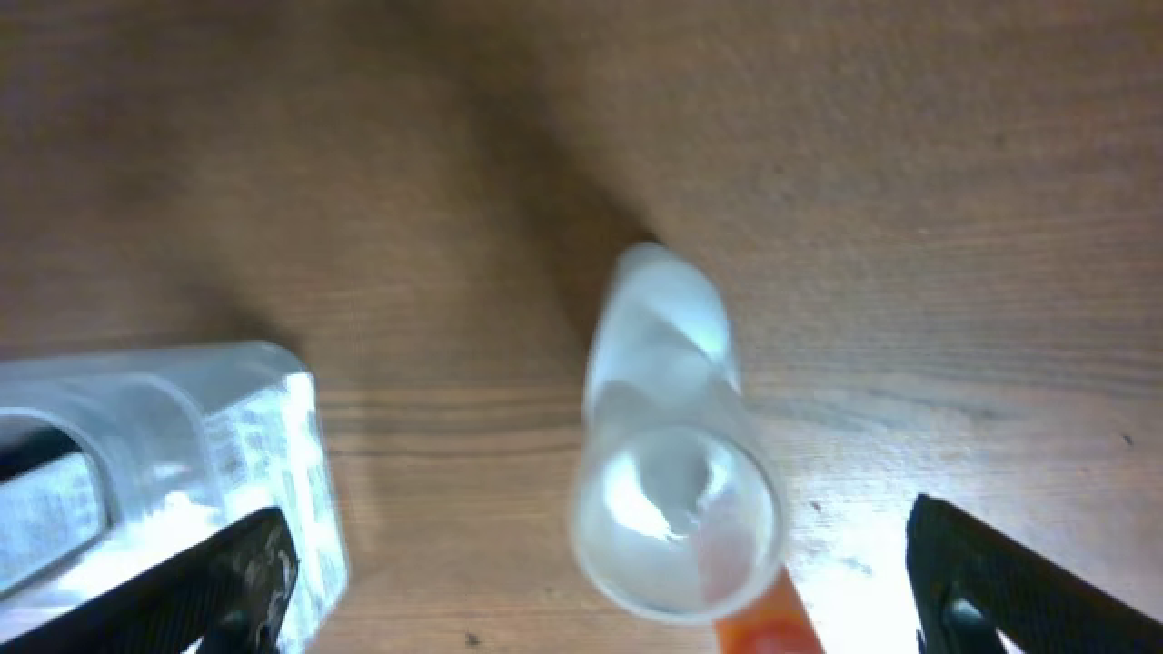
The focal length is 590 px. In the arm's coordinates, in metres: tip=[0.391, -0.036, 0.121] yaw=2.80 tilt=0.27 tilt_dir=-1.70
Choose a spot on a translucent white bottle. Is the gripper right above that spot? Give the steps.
Translucent white bottle: at (680, 511)
Going straight down, the gripper lands at: (597, 362)
Gap right in the image ≈ 0.016 m
Gap up in the image ≈ 0.009 m, after correcting for the viewing angle (in raw pixels, the point is below the landing spot)
Image right, in the arm's axes = (cos(yaw), sin(yaw)) = (cos(2.80), sin(2.80)) = (-0.942, 0.335)
Image up, in the arm's axes = (-sin(yaw), cos(yaw)) = (-0.335, -0.942)
Move = gap right * image right + gap up * image up = 0.016 * (-0.942, 0.335) + 0.009 * (-0.335, -0.942) = (-0.018, -0.003) m
Target = tip + move = (0.391, -0.036) + (-0.018, -0.003) = (0.373, -0.039) m
Length of the move = sqrt((-0.018)^2 + (-0.003)^2) = 0.018 m
Lined up (within 0.02 m)? 0.018 < 0.02, so yes
